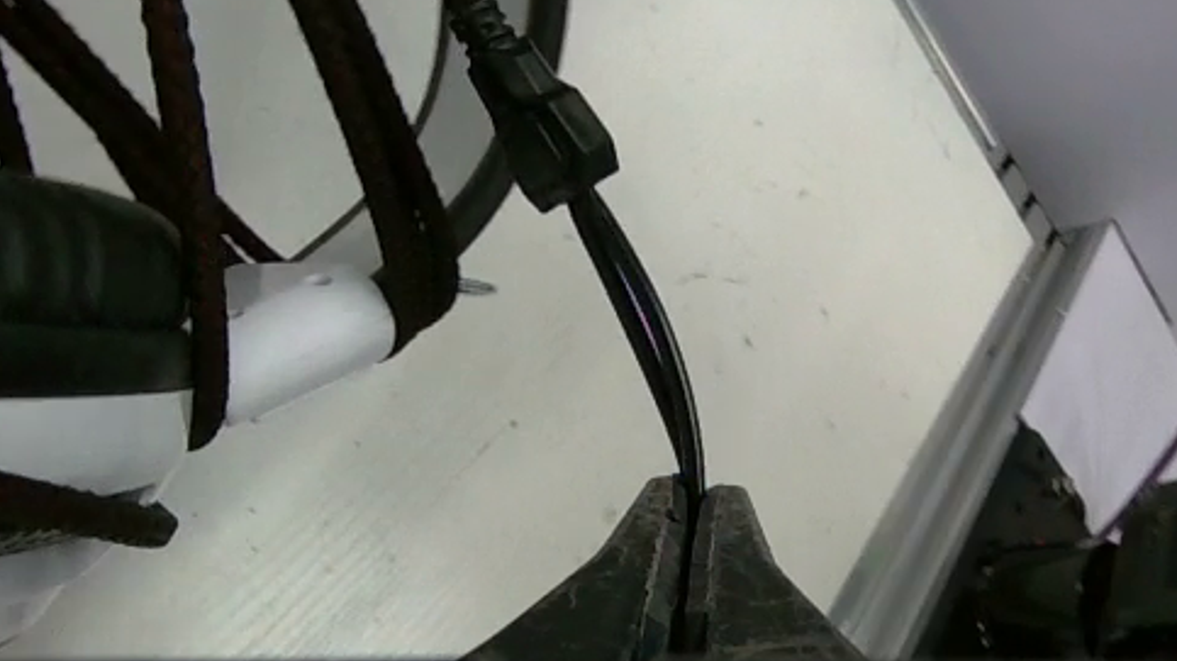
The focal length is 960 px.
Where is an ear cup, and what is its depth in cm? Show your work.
Pixel: (79, 279)
Endpoints: (80, 189), (80, 393)
Size in the image = 393 - 189 = 204 px
Physical size: about 2.4 cm
Depth = focal length * physical size / size in the image = 960 * 2.4 / 204 = 11.3 cm
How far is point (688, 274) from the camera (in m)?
0.371
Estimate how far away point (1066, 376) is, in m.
0.549
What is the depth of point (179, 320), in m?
0.124
